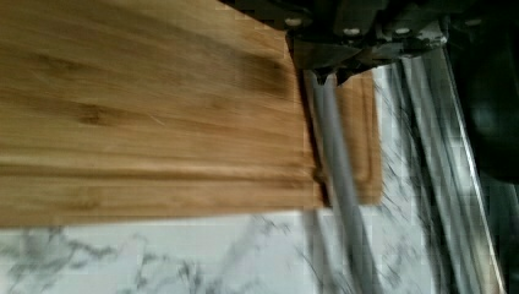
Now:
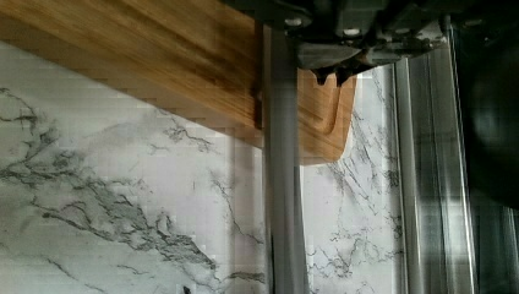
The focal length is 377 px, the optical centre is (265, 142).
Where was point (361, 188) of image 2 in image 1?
[393, 202]
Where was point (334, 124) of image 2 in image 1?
[372, 170]
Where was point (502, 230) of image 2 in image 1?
[505, 193]
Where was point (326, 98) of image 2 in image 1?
[361, 151]
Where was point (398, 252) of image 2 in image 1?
[429, 244]
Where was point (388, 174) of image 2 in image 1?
[410, 180]
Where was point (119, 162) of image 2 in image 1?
[241, 272]
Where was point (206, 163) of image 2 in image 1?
[291, 242]
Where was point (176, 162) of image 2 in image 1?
[274, 252]
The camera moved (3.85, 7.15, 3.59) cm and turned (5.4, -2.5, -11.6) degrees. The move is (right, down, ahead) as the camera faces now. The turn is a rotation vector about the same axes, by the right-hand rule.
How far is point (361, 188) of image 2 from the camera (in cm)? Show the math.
Match in image 1: (393, 202)
Lens distortion: small
Without the rotation = (393, 202) rotated by (-5.4, 2.5, 11.6) degrees = (396, 268)
Parallax in y = 268 - 188 = 80 px
Pixels from centre = 268 - 142 = 126 px
Depth = (focal length * move down - pixels from centre * move ahead) / parallax = (377 * 7.15 - 126 * 3.59) / 80 = (2695.55 - 452.34) / 80 = 2243.21 / 80 = 28.0 cm
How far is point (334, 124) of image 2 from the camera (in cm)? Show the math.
Match in image 1: (372, 170)
Lens distortion: small
Without the rotation = (372, 170) rotated by (-5.4, 2.5, 11.6) degrees = (380, 230)
Parallax in y = 230 - 124 = 106 px
Pixels from centre = 230 - 142 = 88 px
Depth = (focal length * move down - pixels from centre * move ahead) / parallax = (377 * 7.15 - 88 * 3.59) / 106 = (2695.55 - 315.92) / 106 = 2379.63 / 106 = 22.4 cm
